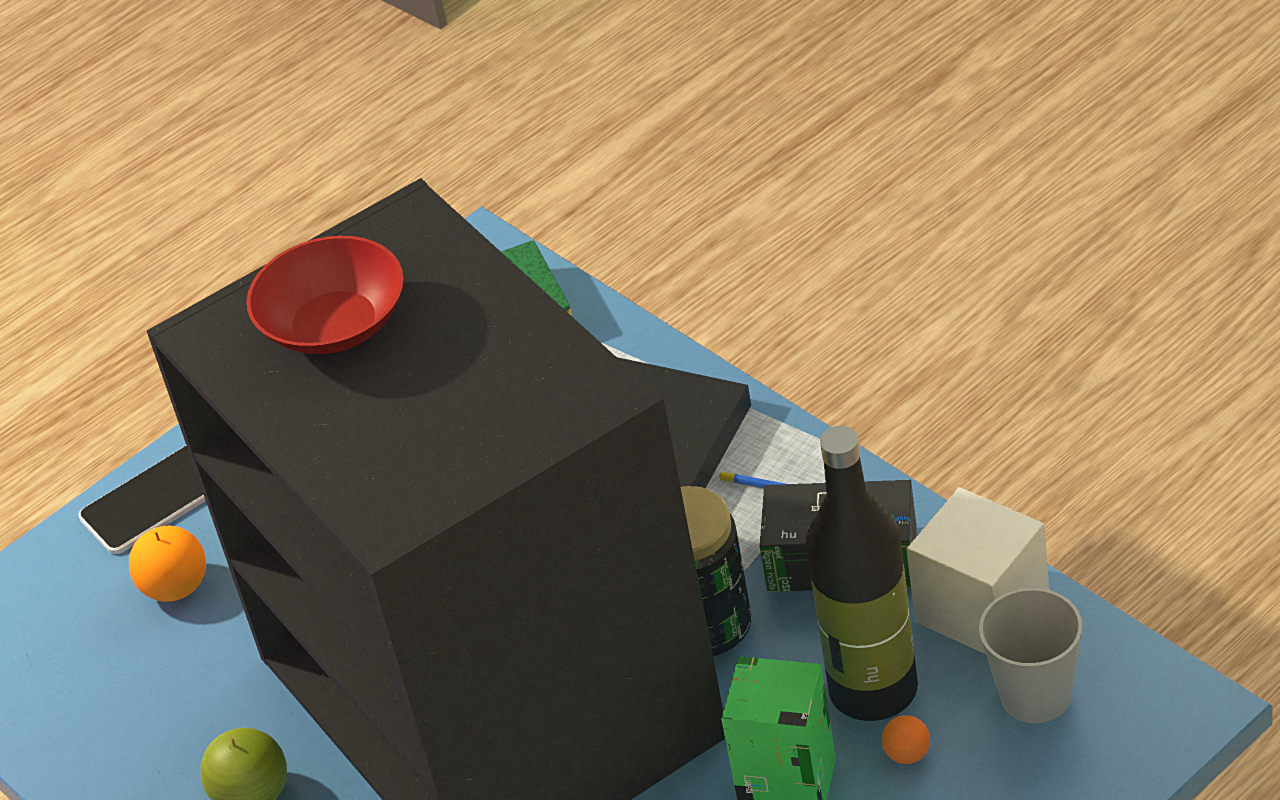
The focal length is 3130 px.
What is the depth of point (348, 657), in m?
2.56
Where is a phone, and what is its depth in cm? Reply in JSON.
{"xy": [144, 502], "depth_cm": 291.0}
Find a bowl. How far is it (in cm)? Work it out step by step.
Position in the image: (325, 294)
Edges: (248, 295), (399, 295)
Size in pixels = 399 - 248 = 151 px
Real size ≈ 11.8 cm
Distance = focal length * real size / size in pixels = 3130 * 11.8 / 151 = 244.6 cm
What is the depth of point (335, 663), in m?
2.56
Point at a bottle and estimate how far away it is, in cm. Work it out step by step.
Position in the image: (859, 590)
Edges: (811, 579), (903, 566)
Size in pixels = sqrt((903 - 811)^2 + (579 - 566)^2) = 93 px
Real size ≈ 7.5 cm
Distance = focal length * real size / size in pixels = 3130 * 7.5 / 93 = 252.4 cm
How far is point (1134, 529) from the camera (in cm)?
353.9
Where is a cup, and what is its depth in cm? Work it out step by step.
Position in the image: (1032, 651)
Edges: (1030, 588), (1030, 722)
Size in pixels = 722 - 588 = 134 px
Real size ≈ 11.1 cm
Distance = focal length * real size / size in pixels = 3130 * 11.1 / 134 = 259.3 cm
